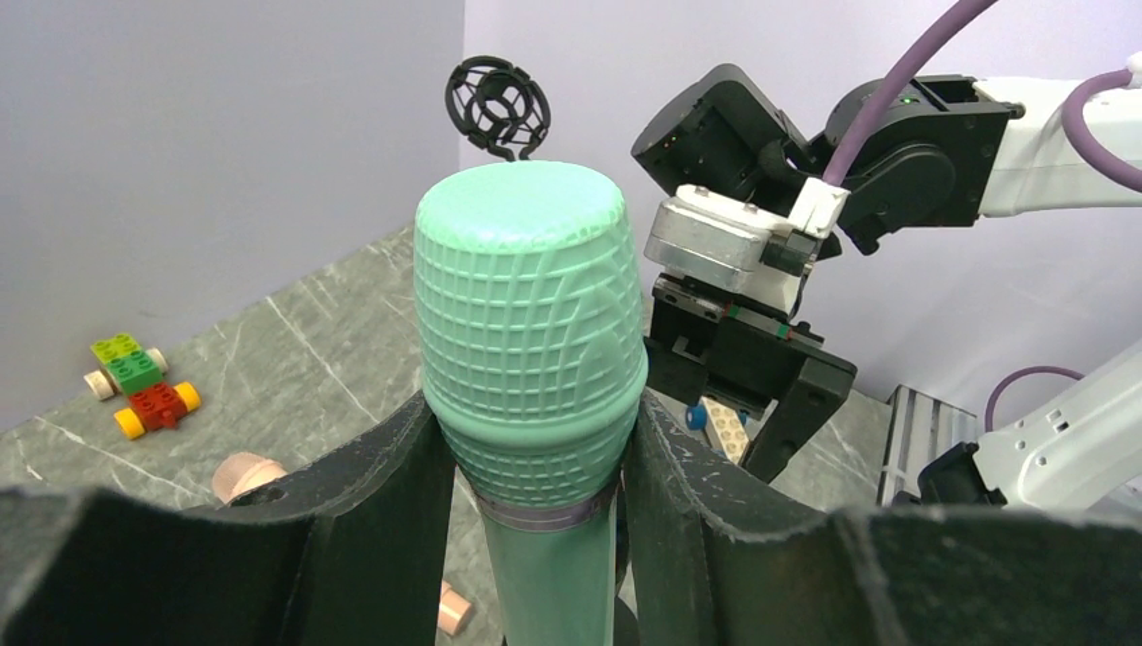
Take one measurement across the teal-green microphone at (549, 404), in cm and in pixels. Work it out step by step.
Real size ≈ 3.8 cm
Edge pixels: (435, 413), (639, 397)
Size in pixels = √((639 − 435)² + (413 − 397)²) = 205 px
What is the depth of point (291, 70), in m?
0.61
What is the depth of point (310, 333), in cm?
66.0
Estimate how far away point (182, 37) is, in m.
0.51
